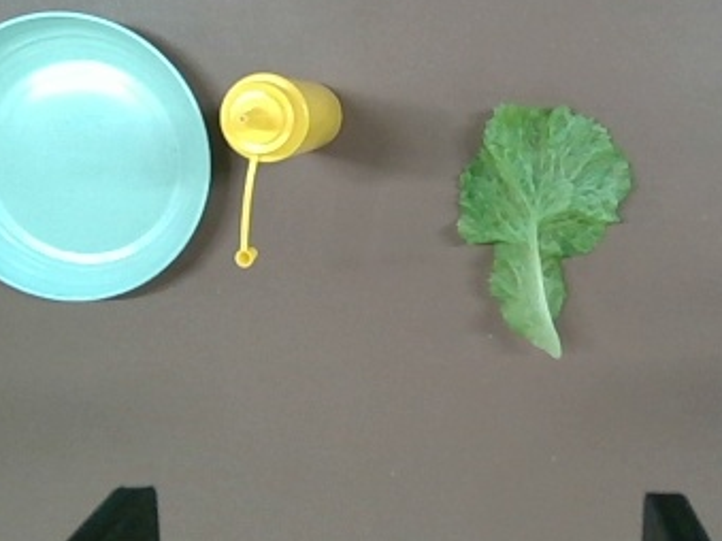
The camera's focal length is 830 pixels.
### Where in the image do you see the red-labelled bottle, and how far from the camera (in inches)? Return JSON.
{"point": null, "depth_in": null}

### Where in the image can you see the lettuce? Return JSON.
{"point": [539, 199]}

